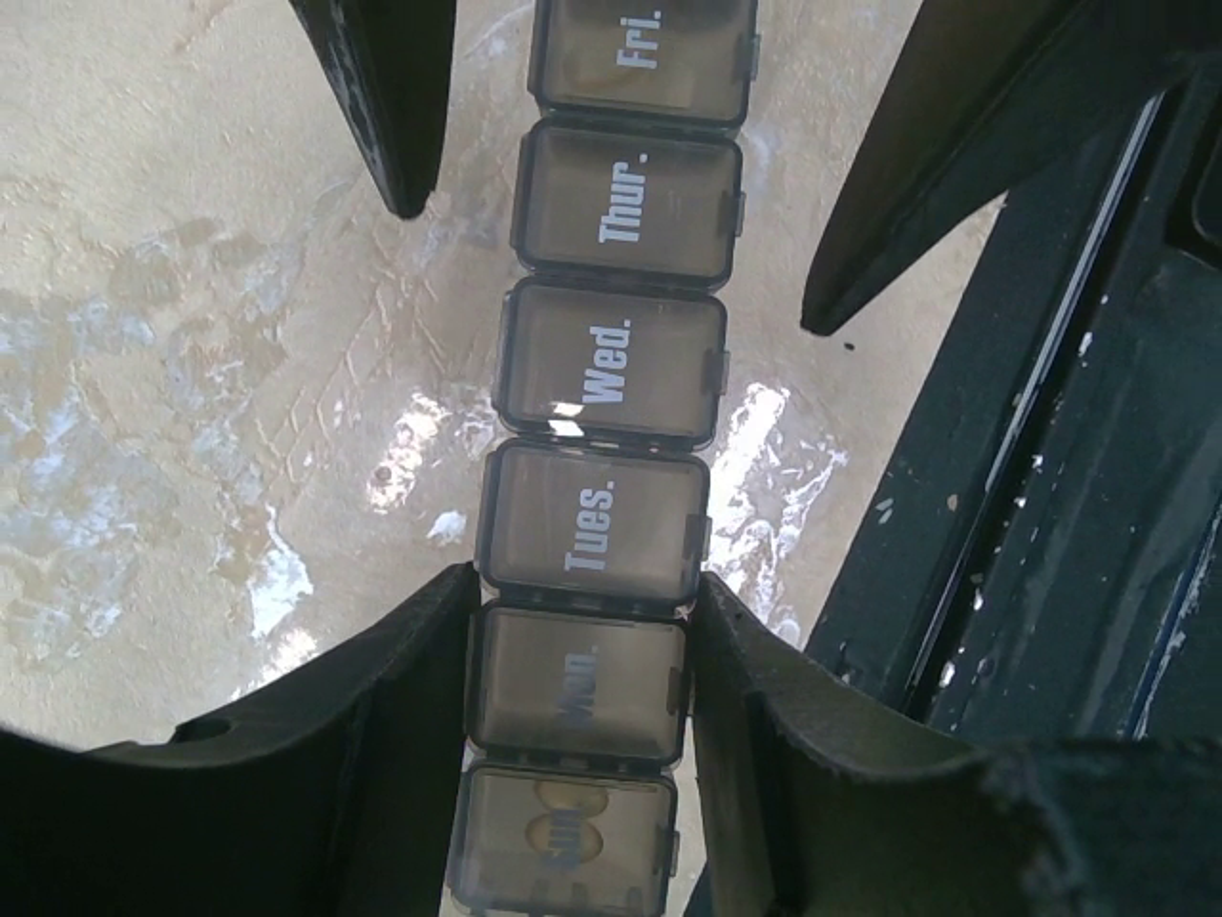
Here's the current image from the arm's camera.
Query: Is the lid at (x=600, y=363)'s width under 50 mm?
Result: Yes
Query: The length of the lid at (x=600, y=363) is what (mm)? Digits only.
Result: 39
